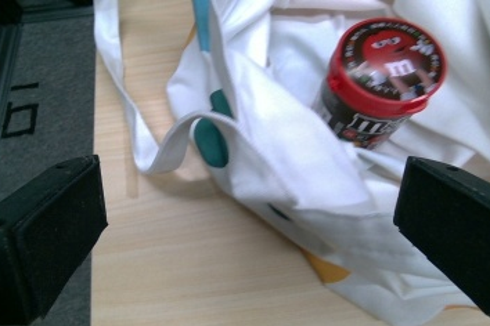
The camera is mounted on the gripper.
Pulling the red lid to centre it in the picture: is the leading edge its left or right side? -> left
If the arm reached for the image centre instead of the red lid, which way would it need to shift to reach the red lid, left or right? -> right
